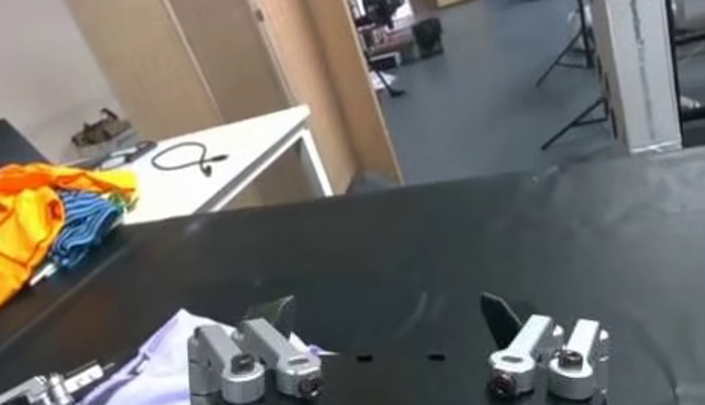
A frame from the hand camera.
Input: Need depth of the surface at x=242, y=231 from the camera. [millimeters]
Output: 748
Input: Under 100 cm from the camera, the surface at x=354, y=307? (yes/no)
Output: yes
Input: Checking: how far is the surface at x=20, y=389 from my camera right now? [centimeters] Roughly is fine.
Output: 40
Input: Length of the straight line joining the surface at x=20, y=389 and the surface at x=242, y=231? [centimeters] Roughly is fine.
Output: 37
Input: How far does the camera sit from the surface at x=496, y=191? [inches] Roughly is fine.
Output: 23
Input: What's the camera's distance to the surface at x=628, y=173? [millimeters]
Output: 524
